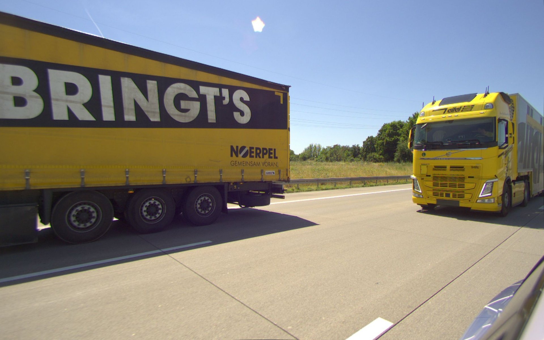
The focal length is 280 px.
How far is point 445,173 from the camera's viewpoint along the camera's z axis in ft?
30.0

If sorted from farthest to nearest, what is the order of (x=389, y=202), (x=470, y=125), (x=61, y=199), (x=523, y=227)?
(x=389, y=202) → (x=470, y=125) → (x=523, y=227) → (x=61, y=199)

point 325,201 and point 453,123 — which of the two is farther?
point 325,201

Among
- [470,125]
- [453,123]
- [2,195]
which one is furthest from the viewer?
[470,125]

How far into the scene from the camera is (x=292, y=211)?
9.30m

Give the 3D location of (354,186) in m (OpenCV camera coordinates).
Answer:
(6.45, 1.41, 21.08)

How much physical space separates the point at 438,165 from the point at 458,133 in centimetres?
238

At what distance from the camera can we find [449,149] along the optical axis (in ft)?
29.6

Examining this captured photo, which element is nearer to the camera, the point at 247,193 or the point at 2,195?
the point at 2,195

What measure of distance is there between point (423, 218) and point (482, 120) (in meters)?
3.58

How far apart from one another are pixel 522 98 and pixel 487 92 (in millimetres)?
1891

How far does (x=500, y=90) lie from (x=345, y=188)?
1074 centimetres

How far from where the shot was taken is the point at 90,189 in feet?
18.8

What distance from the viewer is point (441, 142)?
30.2 feet

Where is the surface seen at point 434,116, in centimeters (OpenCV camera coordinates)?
(557, -161, 943)

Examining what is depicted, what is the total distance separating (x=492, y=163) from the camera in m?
8.16

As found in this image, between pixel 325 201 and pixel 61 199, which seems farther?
pixel 325 201

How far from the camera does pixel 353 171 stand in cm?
2864

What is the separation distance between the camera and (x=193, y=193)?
7.47 metres

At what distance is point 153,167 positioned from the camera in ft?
20.5

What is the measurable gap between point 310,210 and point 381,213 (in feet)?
7.32

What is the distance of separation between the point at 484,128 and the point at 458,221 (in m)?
3.44

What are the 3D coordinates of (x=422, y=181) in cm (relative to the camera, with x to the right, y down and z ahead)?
(535, 49, 973)
